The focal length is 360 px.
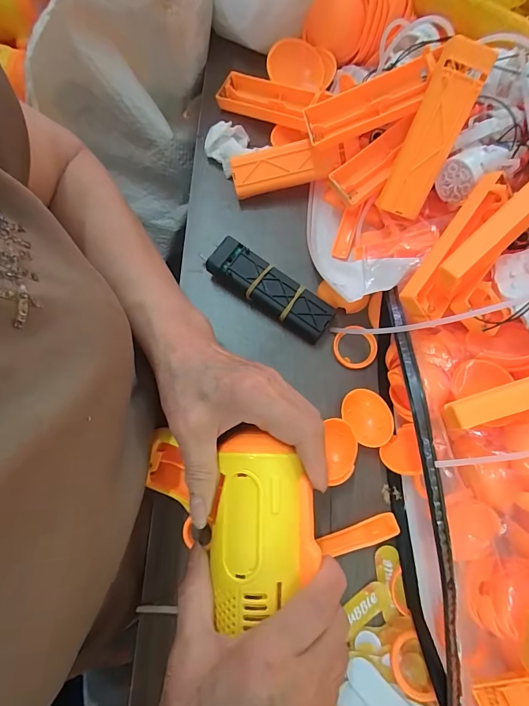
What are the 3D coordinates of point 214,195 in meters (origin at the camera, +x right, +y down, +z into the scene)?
(-0.047, -0.147, 0.341)

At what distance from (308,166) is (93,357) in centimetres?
24.1

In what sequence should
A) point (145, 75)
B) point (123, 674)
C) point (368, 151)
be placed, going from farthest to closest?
point (123, 674), point (145, 75), point (368, 151)

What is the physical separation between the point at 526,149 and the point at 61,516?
38.9cm

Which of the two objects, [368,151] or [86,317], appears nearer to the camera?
[86,317]

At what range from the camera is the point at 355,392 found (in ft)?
0.917

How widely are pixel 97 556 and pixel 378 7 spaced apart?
46.4cm

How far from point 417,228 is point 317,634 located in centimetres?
27.5

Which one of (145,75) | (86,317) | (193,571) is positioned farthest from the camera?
(145,75)

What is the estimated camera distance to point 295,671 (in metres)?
0.168

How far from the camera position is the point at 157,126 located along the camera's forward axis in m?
0.352

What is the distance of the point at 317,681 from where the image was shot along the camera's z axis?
17.5cm

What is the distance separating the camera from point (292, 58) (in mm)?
338

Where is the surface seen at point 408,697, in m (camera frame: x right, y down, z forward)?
(0.090, 0.216, 0.229)

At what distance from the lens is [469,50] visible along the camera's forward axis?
0.238 meters

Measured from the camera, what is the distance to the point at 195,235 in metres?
0.327

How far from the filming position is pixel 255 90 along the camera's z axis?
34.6 cm

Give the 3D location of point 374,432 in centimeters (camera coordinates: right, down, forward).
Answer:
(8.4, 6.0, 27.6)

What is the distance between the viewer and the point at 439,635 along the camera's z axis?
234 millimetres

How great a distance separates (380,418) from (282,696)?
0.173 meters

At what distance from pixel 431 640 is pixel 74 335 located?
0.929ft

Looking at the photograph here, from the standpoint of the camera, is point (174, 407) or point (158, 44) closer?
point (174, 407)

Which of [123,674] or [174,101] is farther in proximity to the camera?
[123,674]
